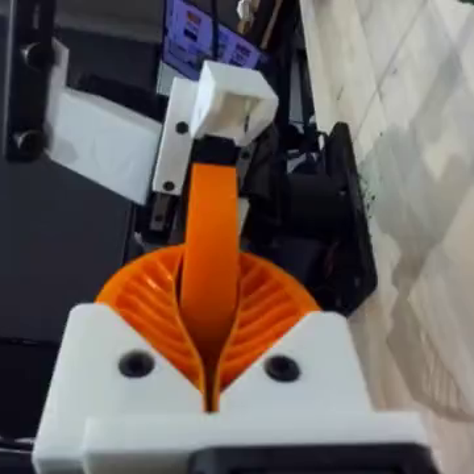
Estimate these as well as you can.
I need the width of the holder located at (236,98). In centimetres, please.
approximately 4.5 centimetres
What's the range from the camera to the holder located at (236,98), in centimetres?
approximately 25.3 centimetres
